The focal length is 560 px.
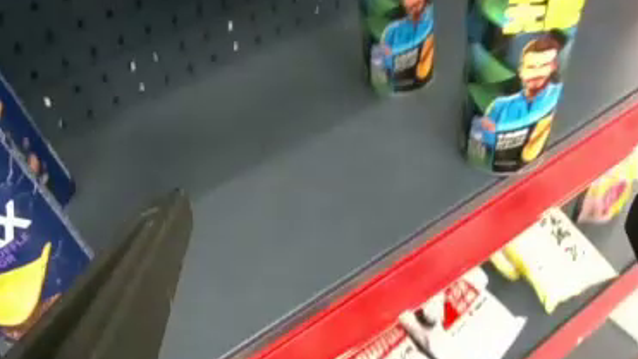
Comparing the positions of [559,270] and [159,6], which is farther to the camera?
[559,270]

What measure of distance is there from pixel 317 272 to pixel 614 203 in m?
0.715

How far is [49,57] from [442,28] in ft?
1.165

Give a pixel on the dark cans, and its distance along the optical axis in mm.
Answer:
[527,36], 351 mm

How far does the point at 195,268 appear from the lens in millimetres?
398

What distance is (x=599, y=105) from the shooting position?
0.450 metres

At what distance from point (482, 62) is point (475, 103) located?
0.033 metres

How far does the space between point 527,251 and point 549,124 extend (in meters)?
0.482

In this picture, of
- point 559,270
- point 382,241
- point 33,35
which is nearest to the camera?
point 382,241

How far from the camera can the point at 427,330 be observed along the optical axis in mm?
747

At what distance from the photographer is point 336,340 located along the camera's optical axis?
36.3 centimetres

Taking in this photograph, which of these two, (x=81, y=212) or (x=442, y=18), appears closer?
(x=81, y=212)

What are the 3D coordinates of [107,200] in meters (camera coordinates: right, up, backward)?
(-0.165, -0.017, -0.464)

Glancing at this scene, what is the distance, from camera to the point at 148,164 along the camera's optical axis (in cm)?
49.1

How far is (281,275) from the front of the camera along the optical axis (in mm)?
381

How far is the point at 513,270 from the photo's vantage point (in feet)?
2.736

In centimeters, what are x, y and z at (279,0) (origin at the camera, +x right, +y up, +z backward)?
(-3.6, 17.4, -57.9)

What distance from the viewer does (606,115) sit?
1.447 feet
